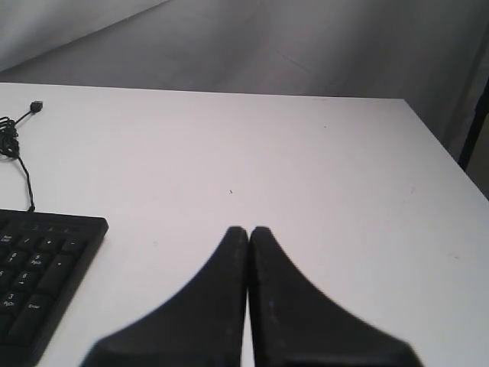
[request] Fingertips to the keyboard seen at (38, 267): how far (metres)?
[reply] Something like 0.250 metres.
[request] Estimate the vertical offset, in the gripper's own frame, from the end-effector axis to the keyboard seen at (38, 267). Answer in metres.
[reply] It's 0.106 metres down.
